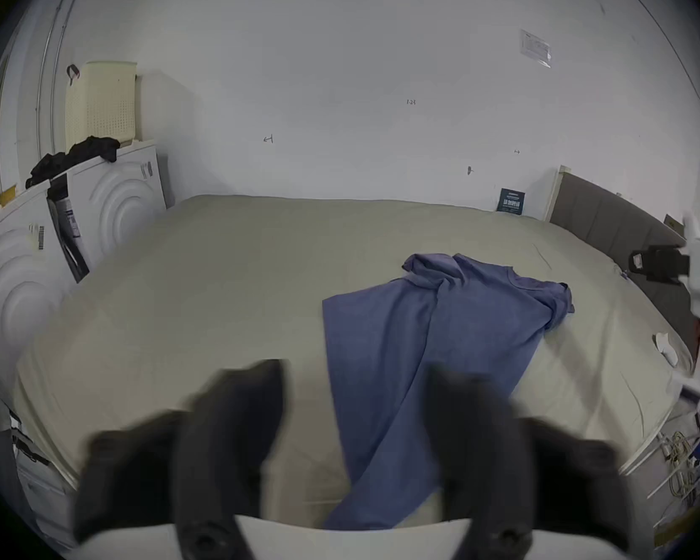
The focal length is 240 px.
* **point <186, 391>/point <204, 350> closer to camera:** point <186, 391>
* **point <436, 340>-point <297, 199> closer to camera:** point <436, 340>
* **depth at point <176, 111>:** 80 centimeters
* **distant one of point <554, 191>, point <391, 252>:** point <554, 191>
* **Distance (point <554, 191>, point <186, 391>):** 170 centimeters
